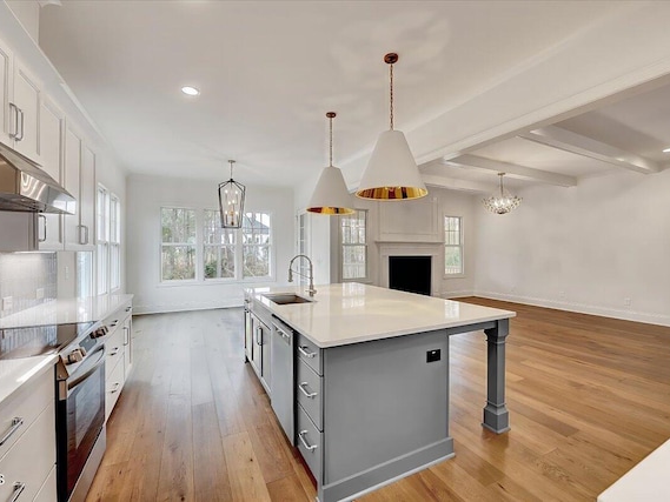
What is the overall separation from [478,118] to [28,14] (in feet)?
10.6

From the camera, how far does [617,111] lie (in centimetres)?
334

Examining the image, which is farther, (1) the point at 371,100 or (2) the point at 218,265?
(2) the point at 218,265

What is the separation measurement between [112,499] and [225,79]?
9.87 ft

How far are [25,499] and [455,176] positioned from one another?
6.85 meters

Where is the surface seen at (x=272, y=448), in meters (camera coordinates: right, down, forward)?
(-0.41, 1.32, 2.15)

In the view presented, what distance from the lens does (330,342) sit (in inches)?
62.3

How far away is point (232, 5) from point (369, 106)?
1.65m

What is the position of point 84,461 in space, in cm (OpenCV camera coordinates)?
(-131, 110, 171)

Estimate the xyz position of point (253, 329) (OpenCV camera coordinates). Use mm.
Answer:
(-812, 793, 3245)

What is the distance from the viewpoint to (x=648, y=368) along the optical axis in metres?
3.40

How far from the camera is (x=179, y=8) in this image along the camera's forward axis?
1972 millimetres

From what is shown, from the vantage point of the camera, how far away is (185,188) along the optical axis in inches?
265

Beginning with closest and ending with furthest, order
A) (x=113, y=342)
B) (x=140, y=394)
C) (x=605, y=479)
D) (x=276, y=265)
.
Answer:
1. (x=605, y=479)
2. (x=113, y=342)
3. (x=140, y=394)
4. (x=276, y=265)

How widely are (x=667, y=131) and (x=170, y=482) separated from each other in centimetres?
608

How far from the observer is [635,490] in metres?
0.55

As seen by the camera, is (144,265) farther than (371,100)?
Yes

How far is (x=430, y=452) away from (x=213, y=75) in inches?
128

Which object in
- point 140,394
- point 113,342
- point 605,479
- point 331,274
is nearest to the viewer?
point 605,479

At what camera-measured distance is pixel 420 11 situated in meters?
1.97

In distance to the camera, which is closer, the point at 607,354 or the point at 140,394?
the point at 140,394

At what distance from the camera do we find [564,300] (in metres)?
6.60

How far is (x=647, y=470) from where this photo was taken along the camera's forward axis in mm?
598
